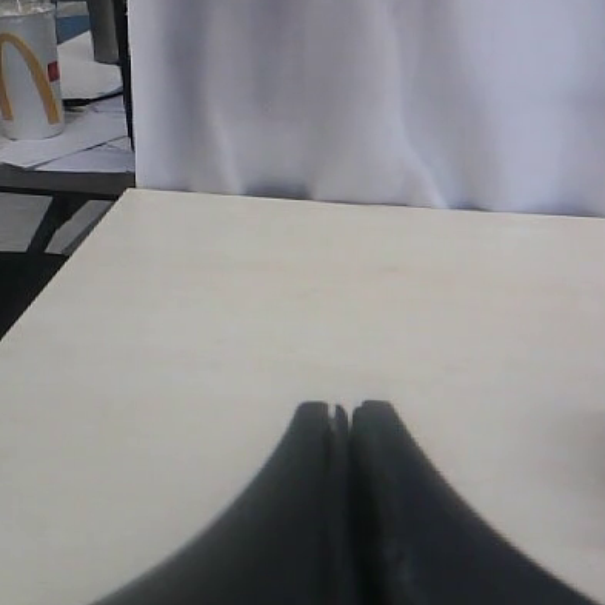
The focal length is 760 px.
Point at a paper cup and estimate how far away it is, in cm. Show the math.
Position in the image: (13, 31)
Edge pixels: (8, 1), (23, 137)
Size in the image = √((23 − 8)² + (137 − 1)²) = 137 px
Physical size ≈ 14.5 cm
Depth = focal length × physical size ÷ size in the image = 760 × 14.5 ÷ 137 = 80.4 cm
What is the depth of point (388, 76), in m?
0.64
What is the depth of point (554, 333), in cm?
51.5
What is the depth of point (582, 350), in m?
0.50
